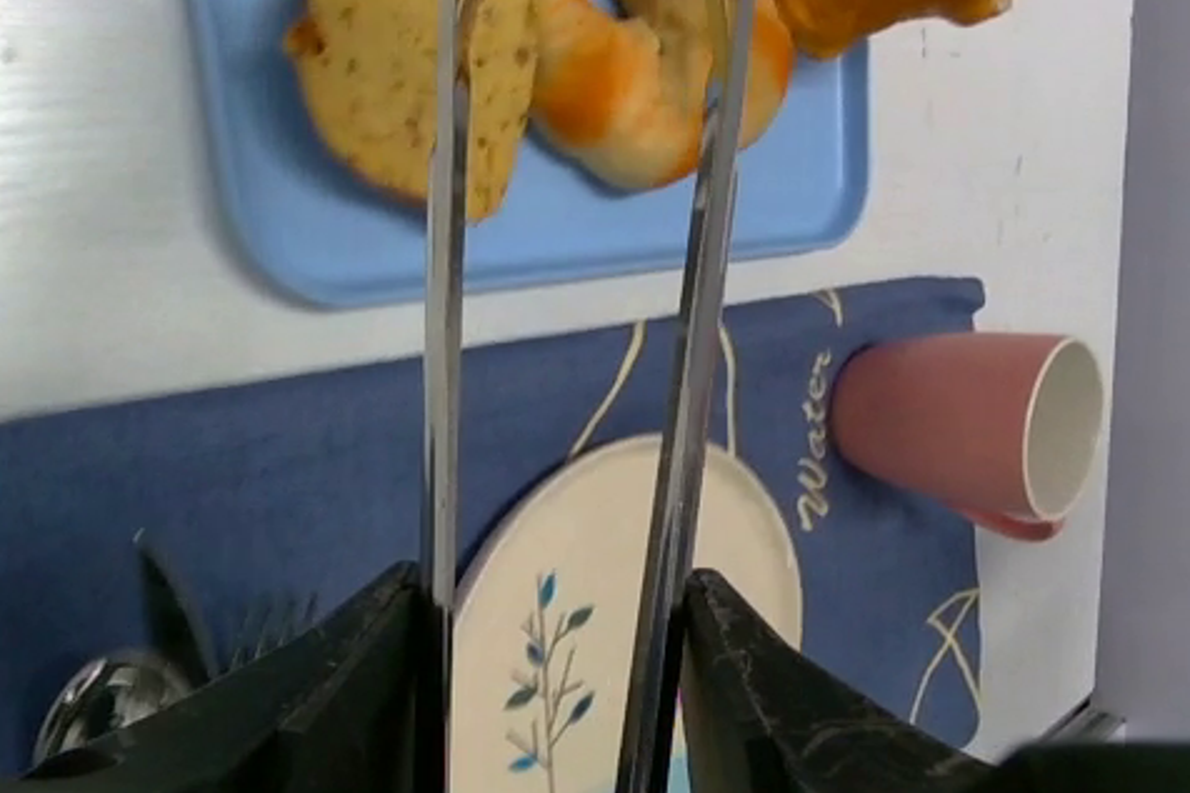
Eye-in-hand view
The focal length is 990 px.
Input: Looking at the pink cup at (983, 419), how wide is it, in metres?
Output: 0.078 m
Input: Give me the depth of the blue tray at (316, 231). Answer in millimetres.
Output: 286 mm
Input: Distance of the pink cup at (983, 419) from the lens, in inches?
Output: 16.3 in
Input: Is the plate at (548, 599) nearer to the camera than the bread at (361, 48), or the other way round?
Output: the bread
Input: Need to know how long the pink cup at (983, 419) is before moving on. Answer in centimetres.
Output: 11.9 cm
